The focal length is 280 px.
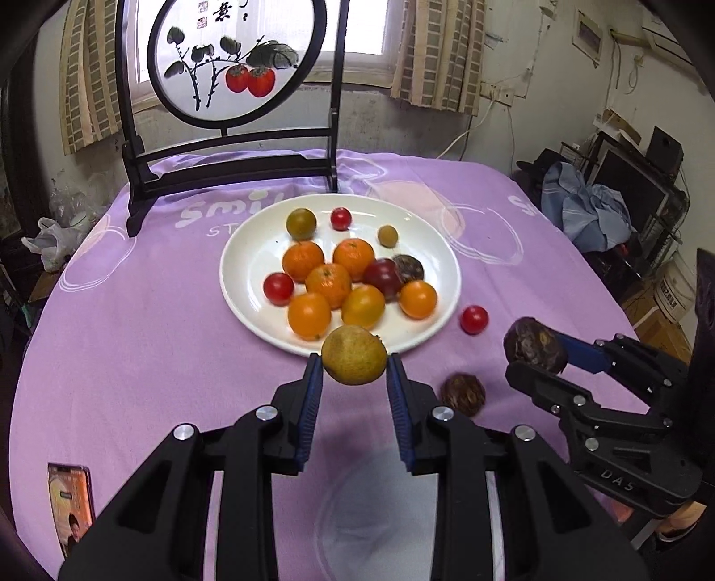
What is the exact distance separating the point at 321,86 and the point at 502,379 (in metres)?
1.020

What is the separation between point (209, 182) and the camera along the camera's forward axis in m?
0.382

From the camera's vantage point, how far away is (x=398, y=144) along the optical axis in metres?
0.994

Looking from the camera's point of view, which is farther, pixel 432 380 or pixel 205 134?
pixel 205 134

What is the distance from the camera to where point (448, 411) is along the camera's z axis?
76 mm

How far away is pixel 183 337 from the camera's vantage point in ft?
0.753

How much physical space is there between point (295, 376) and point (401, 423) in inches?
6.04

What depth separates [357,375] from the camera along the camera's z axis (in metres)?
0.112

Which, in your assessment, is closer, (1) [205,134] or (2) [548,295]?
(2) [548,295]

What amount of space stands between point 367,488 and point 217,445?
0.475 feet

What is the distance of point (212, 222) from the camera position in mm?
344

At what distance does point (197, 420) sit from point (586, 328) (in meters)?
0.460

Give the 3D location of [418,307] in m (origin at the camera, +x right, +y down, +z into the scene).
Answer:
(0.059, 0.012, 0.245)

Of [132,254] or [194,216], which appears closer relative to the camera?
[132,254]

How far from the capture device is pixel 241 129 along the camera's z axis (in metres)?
0.826

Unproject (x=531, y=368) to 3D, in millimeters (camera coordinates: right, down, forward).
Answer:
(96, 40, 122)

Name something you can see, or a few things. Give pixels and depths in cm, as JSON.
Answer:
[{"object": "white plate", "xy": [250, 286], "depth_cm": 27.2}, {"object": "yellow-green fruit", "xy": [354, 361], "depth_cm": 11.0}, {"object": "red tomato", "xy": [474, 319], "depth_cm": 25.8}, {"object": "purple tablecloth", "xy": [134, 339], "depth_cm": 21.6}]

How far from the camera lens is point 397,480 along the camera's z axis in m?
0.169
